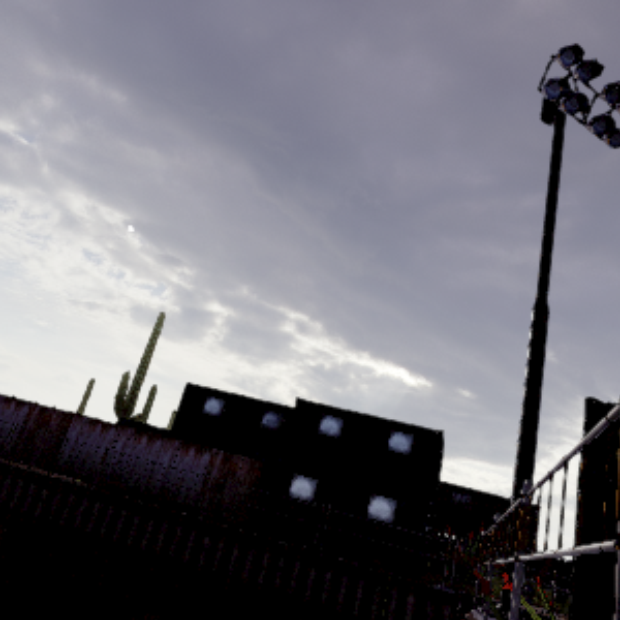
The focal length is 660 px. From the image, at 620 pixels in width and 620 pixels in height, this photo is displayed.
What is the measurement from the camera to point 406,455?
1068 inches

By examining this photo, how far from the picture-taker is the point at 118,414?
128ft

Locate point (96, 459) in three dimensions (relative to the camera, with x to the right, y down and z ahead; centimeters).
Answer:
(-818, 540, 2670)

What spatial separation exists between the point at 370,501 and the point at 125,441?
31.6 feet

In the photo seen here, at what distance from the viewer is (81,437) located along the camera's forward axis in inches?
1067

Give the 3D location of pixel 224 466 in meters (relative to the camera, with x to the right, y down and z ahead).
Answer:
(-3.18, 5.44, 25.73)

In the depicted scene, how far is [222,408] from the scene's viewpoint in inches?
1247

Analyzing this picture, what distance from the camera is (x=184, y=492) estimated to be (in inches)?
1011

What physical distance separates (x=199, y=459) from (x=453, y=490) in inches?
856

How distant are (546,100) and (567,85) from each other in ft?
5.35

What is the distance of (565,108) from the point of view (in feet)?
47.4

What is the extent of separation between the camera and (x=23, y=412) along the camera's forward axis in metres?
27.9

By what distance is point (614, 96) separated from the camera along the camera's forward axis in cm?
1496

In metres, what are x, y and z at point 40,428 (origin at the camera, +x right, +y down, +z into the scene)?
(-10.69, 4.39, 27.51)

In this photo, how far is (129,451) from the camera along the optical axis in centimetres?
2655
